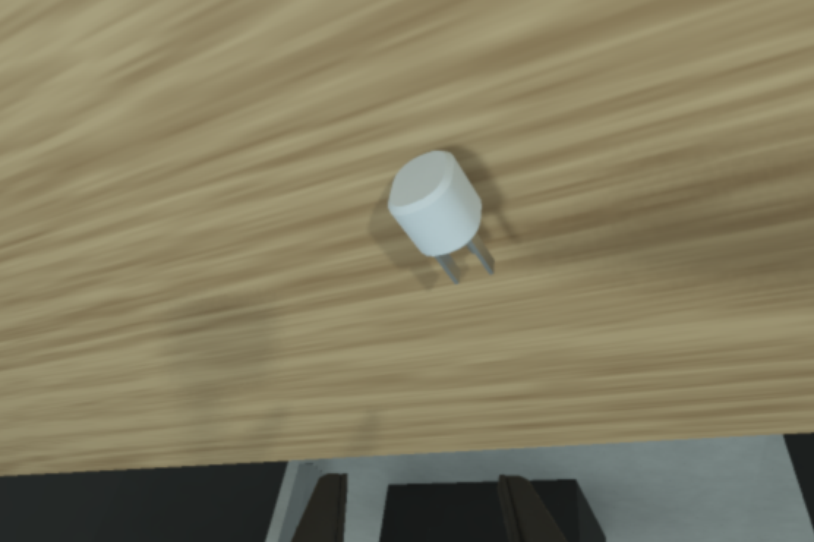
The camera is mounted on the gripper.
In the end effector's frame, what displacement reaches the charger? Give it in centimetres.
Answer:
right: 0.8 cm, up: 4.1 cm and forward: 6.1 cm
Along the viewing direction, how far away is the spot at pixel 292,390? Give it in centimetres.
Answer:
approximately 31.0 cm
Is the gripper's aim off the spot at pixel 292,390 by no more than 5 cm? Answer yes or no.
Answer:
no
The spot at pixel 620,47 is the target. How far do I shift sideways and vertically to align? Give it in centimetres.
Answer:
right: 5.3 cm and up: 8.5 cm
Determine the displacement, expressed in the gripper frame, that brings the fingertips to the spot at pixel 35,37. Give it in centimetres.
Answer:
left: 11.3 cm, up: 8.5 cm and forward: 9.3 cm
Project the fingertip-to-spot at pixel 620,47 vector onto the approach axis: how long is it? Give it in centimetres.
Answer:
approximately 6.4 cm
